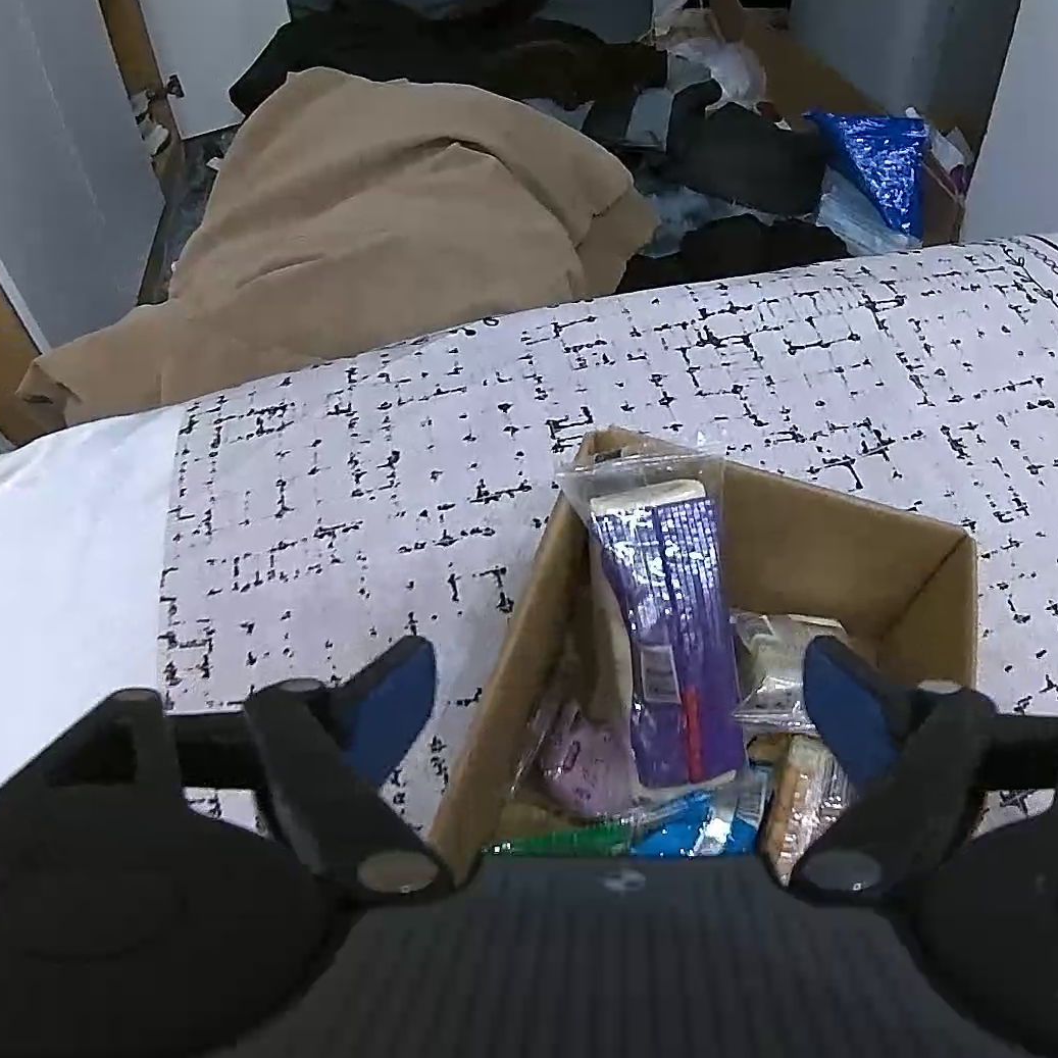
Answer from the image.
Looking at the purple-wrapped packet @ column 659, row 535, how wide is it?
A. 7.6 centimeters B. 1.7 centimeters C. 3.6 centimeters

C.

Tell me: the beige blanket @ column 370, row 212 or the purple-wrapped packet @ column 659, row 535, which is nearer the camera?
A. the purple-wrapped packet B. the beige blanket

A.

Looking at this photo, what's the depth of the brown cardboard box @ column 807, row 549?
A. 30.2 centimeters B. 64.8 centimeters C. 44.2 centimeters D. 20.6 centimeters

A.

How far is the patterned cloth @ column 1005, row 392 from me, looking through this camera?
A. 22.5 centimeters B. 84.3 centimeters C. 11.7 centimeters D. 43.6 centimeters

D.

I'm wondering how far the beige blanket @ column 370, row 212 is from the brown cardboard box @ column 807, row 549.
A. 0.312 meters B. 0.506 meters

B.

